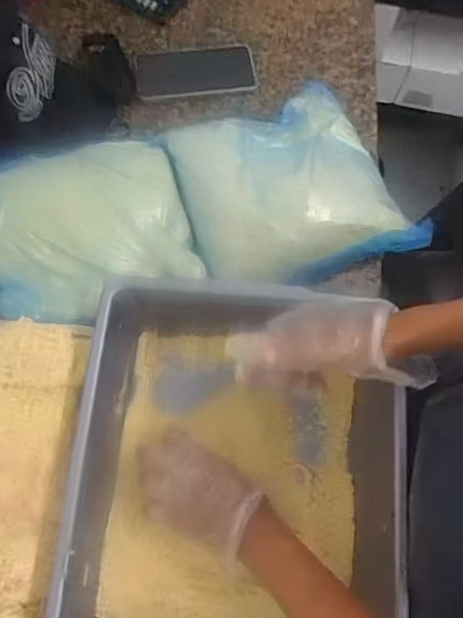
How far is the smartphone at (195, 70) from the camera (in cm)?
71.2
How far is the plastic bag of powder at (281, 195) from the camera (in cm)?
62.7
